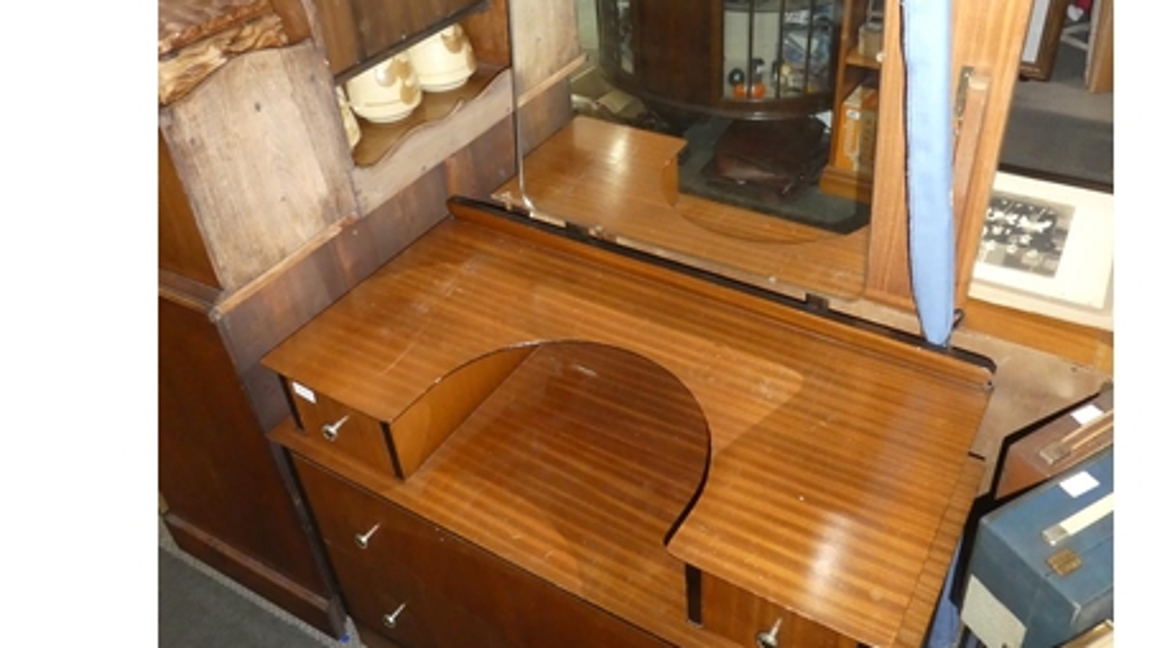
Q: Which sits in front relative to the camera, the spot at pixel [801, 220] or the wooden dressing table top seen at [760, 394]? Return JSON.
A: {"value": "wooden dressing table top seen at [760, 394]"}
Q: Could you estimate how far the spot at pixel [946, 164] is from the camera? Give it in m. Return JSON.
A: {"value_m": 1.56}
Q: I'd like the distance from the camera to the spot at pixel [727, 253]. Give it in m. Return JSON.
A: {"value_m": 1.90}
